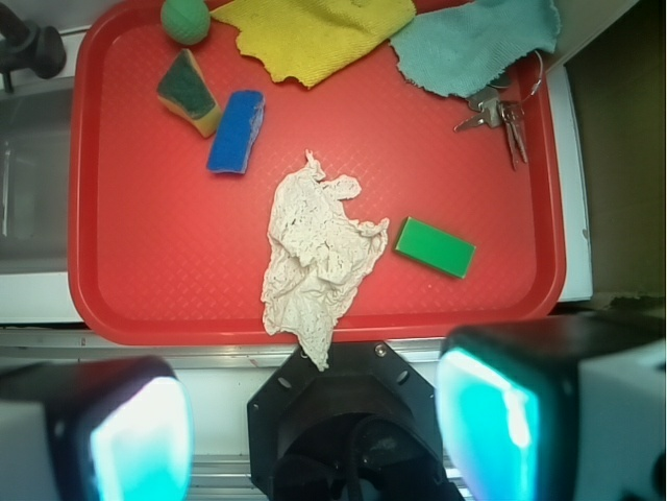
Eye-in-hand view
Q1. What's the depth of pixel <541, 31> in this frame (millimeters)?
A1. approximately 279 millimeters

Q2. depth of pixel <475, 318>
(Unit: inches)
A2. approximately 11.1 inches

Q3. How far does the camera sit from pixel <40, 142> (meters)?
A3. approximately 0.290 meters

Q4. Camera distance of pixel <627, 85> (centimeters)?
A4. approximately 24.8 centimeters

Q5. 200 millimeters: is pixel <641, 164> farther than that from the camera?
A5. yep

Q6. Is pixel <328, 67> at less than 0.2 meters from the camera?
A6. nope

